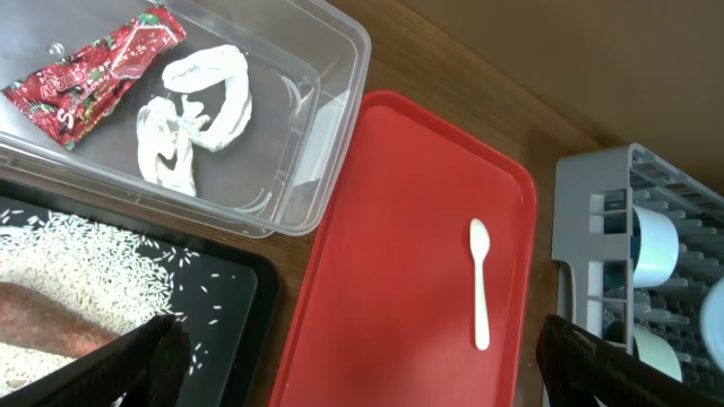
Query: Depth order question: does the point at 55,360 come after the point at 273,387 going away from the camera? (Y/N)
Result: N
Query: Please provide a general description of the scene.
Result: A wooden-looking surface holds a clear plastic container, a red tray with a white spoon, a black tray scattered with white grains, and a grey rack holding dishware. The clear container holds a red packet and a twisted white item, while a reddish-brown elongated object lies among the grains. Dark gripper fingers are visible at the lower left and right.
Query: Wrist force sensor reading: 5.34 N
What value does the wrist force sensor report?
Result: 5.34 N
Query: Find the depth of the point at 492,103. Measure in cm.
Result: 51.4
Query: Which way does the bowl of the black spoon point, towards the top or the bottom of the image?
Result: Towards the top, but the spoon is white.
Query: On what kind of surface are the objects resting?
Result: They are resting on a brown surface with a wood-grain appearance.
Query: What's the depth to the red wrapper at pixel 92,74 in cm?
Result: 28.1
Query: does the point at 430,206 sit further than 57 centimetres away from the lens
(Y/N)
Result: N
